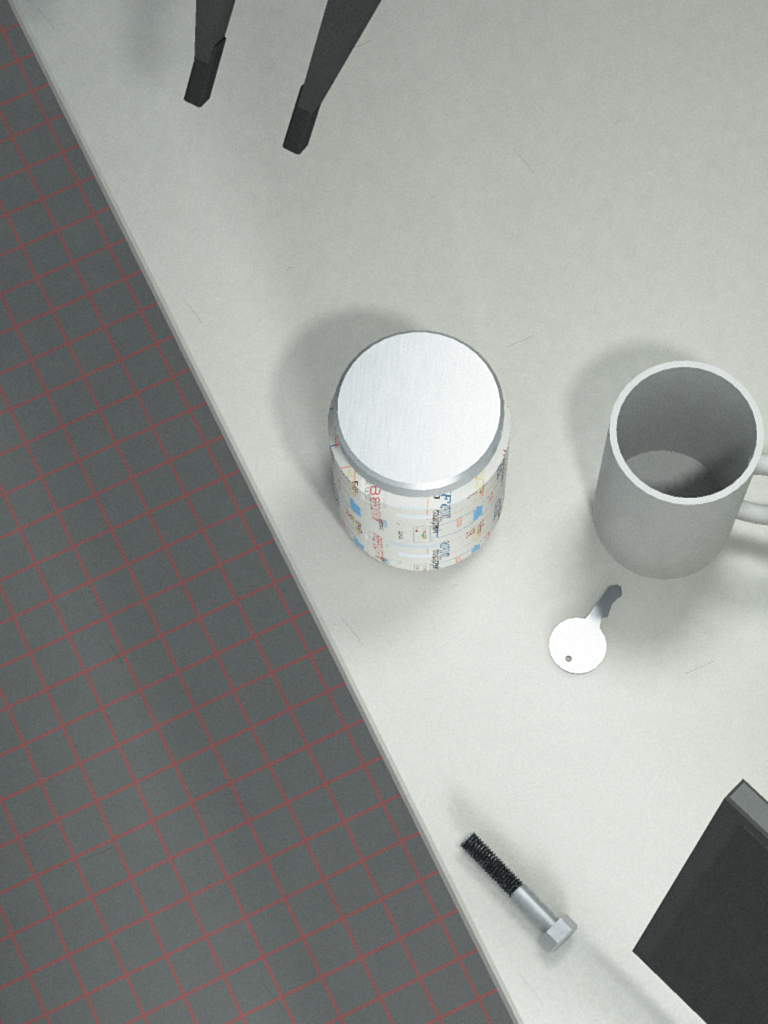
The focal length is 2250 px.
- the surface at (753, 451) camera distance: 1007 mm
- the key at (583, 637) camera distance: 1083 mm
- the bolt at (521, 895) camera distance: 1034 mm
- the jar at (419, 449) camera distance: 995 mm
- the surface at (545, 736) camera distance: 1071 mm
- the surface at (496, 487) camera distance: 1039 mm
